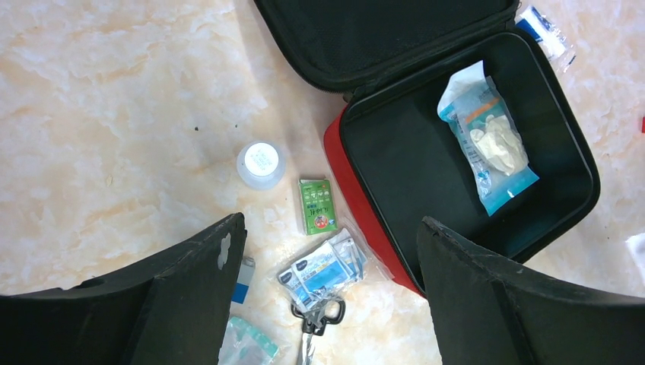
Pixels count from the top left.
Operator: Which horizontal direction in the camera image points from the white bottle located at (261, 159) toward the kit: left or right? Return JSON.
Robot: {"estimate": "right"}
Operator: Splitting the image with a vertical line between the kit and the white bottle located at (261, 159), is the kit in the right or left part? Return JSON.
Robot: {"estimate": "right"}
